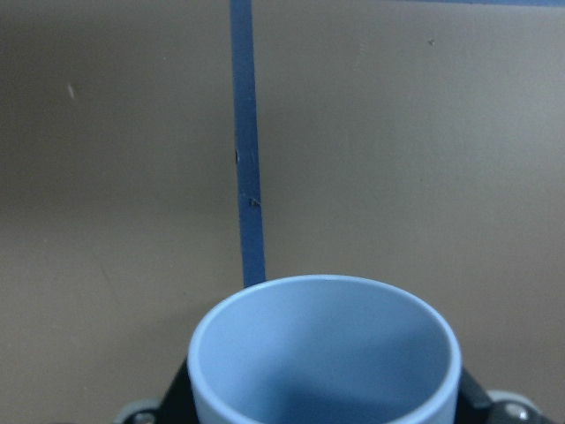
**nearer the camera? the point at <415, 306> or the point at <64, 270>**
the point at <415, 306>

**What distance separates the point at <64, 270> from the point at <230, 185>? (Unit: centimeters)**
7.8 centimetres

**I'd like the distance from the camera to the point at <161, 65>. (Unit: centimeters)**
17.9 centimetres

